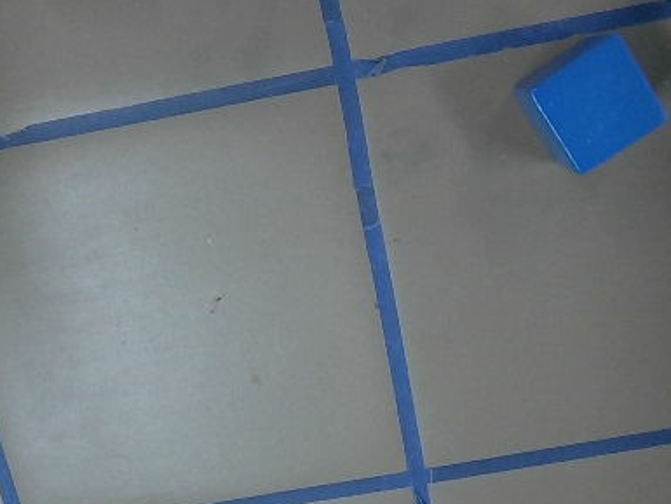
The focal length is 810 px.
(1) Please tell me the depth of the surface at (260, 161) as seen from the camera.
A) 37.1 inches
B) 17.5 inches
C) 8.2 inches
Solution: B
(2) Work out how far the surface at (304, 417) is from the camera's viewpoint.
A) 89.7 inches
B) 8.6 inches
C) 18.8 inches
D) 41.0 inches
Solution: C
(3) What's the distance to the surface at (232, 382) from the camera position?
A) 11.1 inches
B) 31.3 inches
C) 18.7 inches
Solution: C
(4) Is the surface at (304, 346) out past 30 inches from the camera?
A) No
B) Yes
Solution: A
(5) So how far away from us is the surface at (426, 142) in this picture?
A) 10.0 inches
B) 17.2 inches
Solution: B
